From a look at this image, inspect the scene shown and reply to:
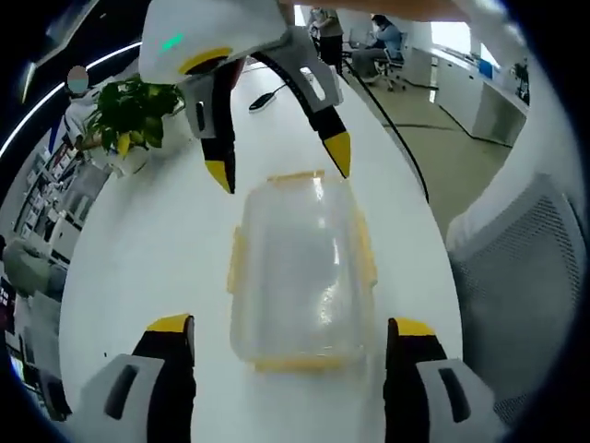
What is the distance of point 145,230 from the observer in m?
0.333

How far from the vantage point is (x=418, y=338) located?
67 mm

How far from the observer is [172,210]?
33.6 cm

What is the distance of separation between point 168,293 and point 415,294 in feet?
1.089

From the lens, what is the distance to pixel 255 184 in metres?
0.314

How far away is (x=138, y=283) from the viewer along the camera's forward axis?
0.865ft

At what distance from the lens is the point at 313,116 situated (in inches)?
4.73

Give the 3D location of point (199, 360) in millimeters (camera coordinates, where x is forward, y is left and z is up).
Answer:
(182, 114, -164)

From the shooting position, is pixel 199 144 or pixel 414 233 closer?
pixel 414 233

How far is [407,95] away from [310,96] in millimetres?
3063

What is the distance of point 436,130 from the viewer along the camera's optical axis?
1.454 meters

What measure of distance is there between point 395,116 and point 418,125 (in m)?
0.283

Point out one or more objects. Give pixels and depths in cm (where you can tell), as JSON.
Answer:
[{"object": "grey mesh chair", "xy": [516, 277]}, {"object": "black cable", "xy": [398, 134]}, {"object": "white table", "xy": [157, 249], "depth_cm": 29.3}, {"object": "clear plastic container", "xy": [300, 268]}, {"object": "potted plant", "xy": [129, 111]}]

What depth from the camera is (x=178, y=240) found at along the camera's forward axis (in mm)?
291

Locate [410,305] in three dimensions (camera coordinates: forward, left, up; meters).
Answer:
(0.171, -0.130, -0.084)

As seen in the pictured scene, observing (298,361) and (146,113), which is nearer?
(298,361)

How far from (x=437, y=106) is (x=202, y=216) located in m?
3.073

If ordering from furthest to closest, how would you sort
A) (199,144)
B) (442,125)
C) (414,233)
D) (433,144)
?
(442,125) > (433,144) > (199,144) > (414,233)
